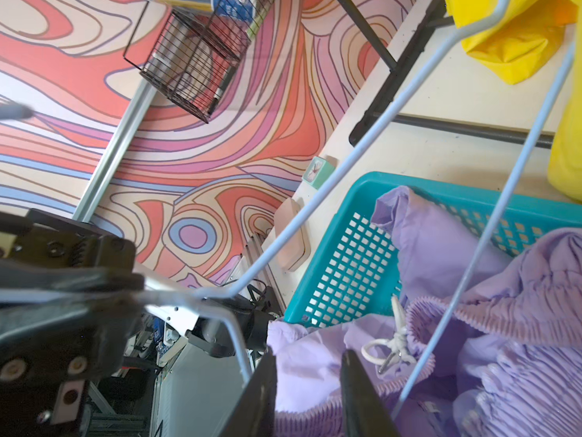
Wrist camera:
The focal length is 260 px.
- estimated depth of the surface at [59, 43] (inches): 19.6
- camera range to the surface at [47, 364] (inches): 4.5
- the surface at [76, 123]/the surface at [329, 258] closer to camera: surface at [329, 258]
- distance between the surface at [291, 84] and the surface at [329, 258] (inches): 18.4
- the surface at [291, 84] camera depth (inches): 25.2
- closer to viewer the surface at [231, 13] vs the surface at [184, 403]: surface at [231, 13]
